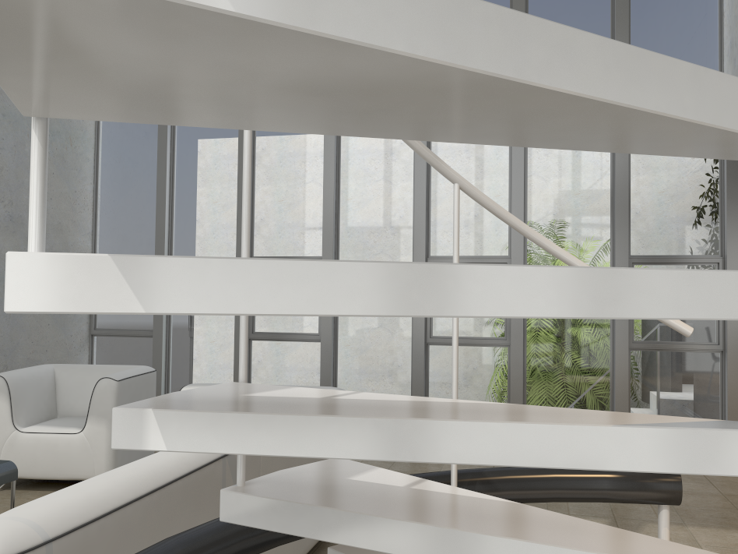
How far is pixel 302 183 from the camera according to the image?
7002 millimetres

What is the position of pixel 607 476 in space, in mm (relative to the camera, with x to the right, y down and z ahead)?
(668, 558, 1925)

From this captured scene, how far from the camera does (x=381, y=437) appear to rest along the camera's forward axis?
94 centimetres

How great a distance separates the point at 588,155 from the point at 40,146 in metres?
6.20

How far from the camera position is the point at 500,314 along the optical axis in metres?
0.76

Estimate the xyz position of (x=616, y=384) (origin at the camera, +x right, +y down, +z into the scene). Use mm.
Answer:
(2201, 954, 6108)

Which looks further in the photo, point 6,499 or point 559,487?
point 6,499

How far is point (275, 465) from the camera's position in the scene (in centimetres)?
258

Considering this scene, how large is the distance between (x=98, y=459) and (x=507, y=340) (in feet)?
12.3

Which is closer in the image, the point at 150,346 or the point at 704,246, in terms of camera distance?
the point at 704,246

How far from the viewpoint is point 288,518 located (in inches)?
48.6

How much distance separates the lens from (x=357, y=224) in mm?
6846

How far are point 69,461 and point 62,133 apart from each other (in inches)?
161

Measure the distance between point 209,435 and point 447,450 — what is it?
33 centimetres

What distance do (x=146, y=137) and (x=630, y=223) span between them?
500 cm

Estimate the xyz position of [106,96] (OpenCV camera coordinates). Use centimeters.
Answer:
(-24, -16, 63)

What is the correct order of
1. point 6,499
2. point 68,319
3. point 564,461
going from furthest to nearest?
point 68,319 → point 6,499 → point 564,461

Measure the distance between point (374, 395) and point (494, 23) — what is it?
73 centimetres

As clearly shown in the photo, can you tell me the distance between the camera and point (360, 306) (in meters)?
0.73

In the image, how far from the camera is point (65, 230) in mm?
7065

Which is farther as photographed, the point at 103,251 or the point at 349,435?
the point at 103,251

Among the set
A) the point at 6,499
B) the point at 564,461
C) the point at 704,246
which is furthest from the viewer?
the point at 704,246

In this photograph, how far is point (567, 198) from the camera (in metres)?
6.38
